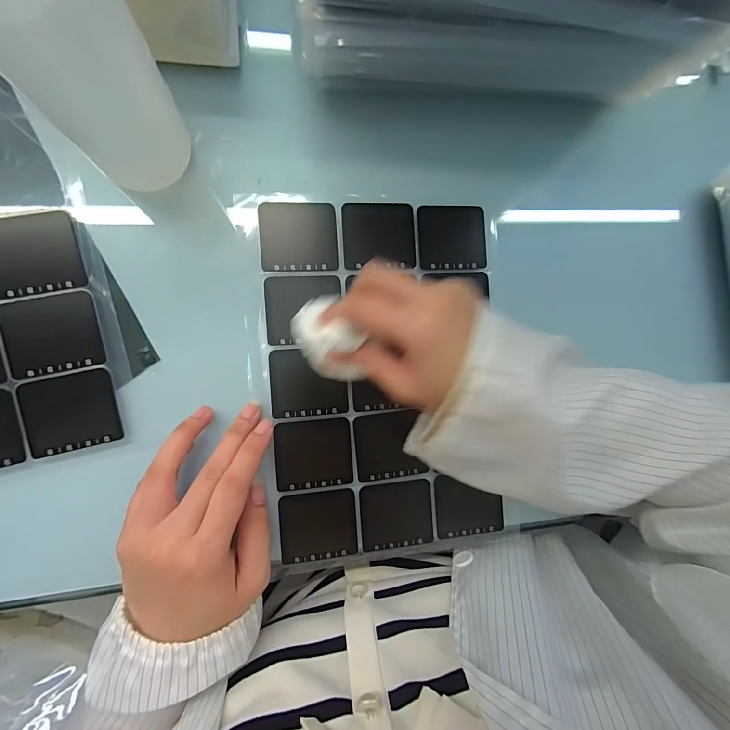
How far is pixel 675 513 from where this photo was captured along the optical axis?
0.236 metres

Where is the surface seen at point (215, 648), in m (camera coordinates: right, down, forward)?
(-0.092, 0.174, 0.221)

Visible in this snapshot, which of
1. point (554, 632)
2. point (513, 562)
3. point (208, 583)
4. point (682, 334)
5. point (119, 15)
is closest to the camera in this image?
point (119, 15)

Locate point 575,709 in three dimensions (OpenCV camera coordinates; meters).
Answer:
(0.108, 0.177, 0.184)

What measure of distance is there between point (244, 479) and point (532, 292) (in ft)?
1.317

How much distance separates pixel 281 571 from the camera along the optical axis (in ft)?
0.834

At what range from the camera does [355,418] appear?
0.885 ft

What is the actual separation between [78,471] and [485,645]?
0.290 meters

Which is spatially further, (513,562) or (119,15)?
(513,562)

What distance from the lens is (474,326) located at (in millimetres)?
215

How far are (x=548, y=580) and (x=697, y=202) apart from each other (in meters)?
0.357

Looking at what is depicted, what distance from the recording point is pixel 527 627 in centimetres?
23.6

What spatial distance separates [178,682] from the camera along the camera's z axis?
8.35 inches

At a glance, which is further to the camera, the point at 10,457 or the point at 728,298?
the point at 728,298

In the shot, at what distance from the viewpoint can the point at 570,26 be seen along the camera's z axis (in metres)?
0.219

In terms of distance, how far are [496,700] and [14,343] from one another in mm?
347

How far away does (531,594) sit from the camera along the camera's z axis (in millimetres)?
261

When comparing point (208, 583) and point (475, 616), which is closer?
point (208, 583)

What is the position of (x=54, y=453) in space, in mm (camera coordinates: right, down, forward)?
(-204, 58, 236)

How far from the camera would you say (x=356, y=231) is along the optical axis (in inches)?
10.67

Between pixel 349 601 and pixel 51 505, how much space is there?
0.223 meters

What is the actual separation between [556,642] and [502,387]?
16.6 cm

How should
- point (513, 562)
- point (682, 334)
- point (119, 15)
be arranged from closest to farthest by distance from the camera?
point (119, 15), point (513, 562), point (682, 334)
